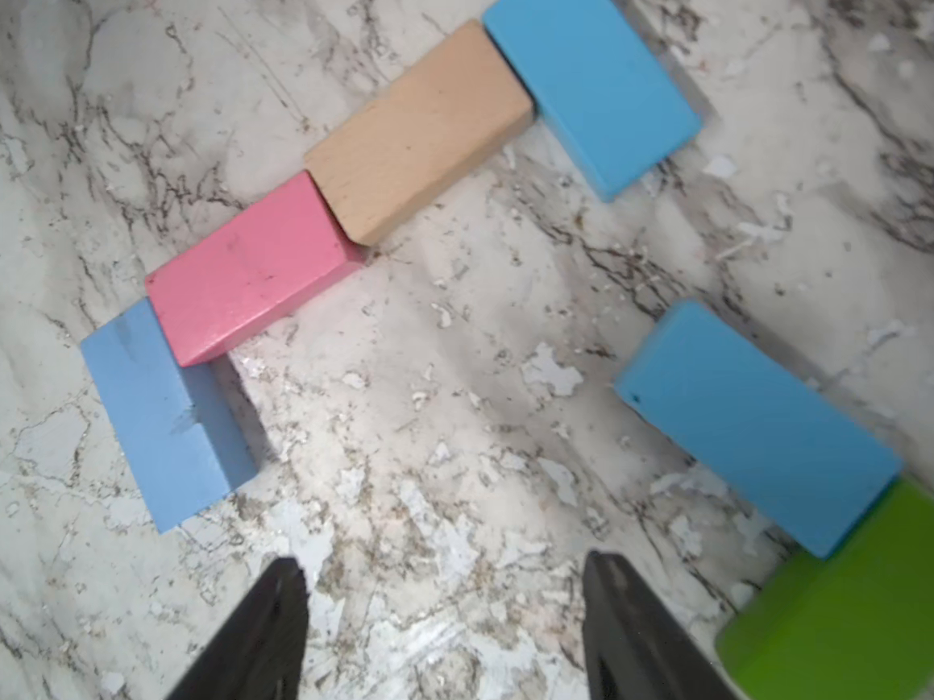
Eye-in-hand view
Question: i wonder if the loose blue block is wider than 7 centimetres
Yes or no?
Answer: no

